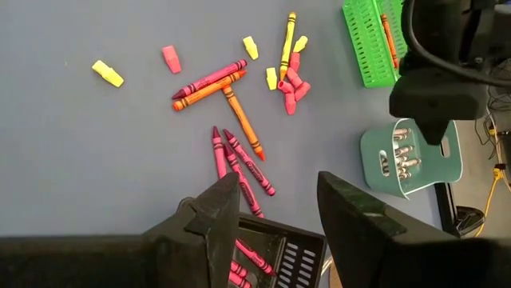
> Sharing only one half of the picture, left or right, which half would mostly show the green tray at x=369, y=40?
right
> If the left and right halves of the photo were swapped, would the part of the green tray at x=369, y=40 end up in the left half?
yes
